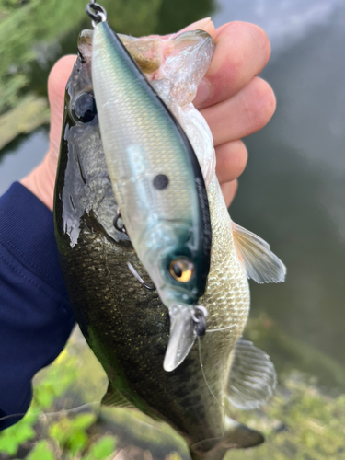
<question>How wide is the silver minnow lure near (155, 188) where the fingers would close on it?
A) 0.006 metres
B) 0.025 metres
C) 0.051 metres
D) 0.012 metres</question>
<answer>B)</answer>
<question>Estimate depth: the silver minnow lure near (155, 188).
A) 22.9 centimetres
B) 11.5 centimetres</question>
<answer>B)</answer>
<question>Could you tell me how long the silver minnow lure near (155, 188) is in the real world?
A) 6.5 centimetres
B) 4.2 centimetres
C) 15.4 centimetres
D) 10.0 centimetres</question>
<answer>D)</answer>
